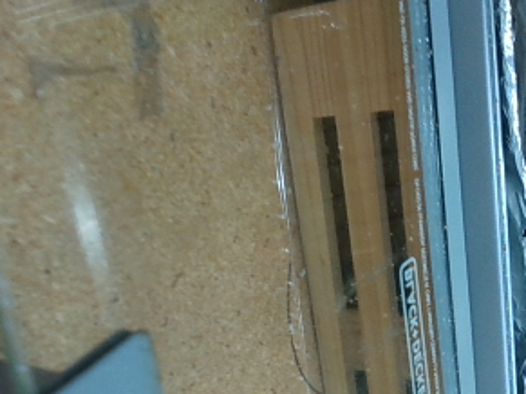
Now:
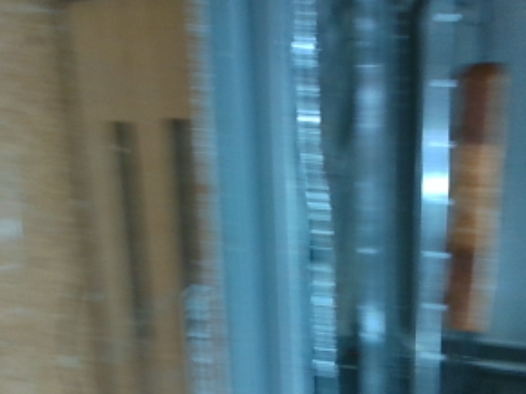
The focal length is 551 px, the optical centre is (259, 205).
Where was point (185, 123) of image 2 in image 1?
[395, 115]
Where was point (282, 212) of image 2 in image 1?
[491, 192]
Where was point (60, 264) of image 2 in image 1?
[279, 244]
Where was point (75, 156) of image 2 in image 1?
[287, 149]
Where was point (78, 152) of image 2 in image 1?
[290, 146]
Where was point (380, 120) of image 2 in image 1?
out of view
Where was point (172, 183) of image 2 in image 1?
[380, 169]
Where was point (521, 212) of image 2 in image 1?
out of view
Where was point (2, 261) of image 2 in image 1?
[244, 241]
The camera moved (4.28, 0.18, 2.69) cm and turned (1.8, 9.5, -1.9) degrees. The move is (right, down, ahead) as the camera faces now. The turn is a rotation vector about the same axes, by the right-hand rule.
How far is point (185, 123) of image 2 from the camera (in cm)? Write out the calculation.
In image 1: (395, 115)
Lens distortion: small
Without the rotation = (395, 115) rotated by (-1.8, -9.5, 1.9) degrees = (303, 138)
Shift in x = 303 - 185 = 118 px
Pixels from centre = 303 - 259 = 44 px
Depth = (focal length × move right - pixels from centre × move ahead) / shift = (551 × 4.28 - 44 × 2.69) / 118 = (2358.28 - 118.36) / 118 = 2239.92 / 118 = 19.0 cm
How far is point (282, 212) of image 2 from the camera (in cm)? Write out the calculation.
In image 1: (491, 192)
Lens distortion: small
Without the rotation = (491, 192) rotated by (-1.8, -9.5, 1.9) degrees = (390, 215)
Shift in x = 390 - 282 = 108 px
Pixels from centre = 390 - 259 = 131 px
Depth = (focal length × move right - pixels from centre × move ahead) / shift = (551 × 4.28 - 131 × 2.69) / 108 = (2358.28 - 352.39) / 108 = 2005.89 / 108 = 18.6 cm
